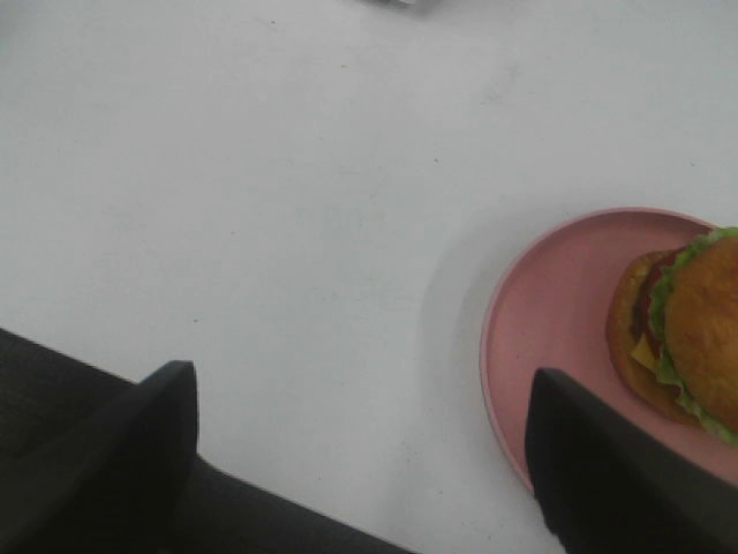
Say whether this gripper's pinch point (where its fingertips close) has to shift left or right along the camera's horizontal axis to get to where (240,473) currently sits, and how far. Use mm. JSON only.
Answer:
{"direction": "left", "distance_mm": 70}

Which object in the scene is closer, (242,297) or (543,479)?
(543,479)

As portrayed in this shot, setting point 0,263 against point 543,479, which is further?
point 0,263

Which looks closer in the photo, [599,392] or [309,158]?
[599,392]

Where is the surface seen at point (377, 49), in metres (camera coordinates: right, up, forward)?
(0.006, 0.151, 0.422)

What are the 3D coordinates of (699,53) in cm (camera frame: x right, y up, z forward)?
(24.9, 15.2, 43.9)

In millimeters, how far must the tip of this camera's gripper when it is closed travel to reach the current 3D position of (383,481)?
217

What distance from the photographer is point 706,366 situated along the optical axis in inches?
10.80

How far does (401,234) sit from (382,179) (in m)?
0.042

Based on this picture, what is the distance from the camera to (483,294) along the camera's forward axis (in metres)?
0.359

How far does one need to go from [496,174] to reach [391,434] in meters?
0.184

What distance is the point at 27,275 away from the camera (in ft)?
1.148

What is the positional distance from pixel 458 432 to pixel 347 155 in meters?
0.190

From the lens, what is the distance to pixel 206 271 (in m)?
0.355

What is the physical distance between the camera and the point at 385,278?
35.9 centimetres

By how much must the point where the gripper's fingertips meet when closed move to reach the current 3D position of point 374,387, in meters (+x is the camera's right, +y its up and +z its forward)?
(0.003, -0.045, 0.214)

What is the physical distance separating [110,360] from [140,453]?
27.4 cm

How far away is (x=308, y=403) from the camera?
0.329 metres

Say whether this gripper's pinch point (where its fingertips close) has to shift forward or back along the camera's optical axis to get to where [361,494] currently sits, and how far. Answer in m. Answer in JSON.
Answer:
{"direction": "forward", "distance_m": 0.194}

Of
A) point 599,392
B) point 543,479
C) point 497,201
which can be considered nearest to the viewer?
point 543,479

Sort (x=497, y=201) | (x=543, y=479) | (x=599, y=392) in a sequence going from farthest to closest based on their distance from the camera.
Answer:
(x=497, y=201), (x=599, y=392), (x=543, y=479)

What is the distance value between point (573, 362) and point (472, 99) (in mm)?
193

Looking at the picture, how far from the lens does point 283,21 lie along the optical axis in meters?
0.425

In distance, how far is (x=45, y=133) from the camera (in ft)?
1.256

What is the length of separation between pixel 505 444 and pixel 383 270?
4.85 inches

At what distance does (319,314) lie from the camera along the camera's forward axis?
1.142ft

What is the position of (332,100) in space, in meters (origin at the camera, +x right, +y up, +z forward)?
(-0.025, 0.108, 0.403)
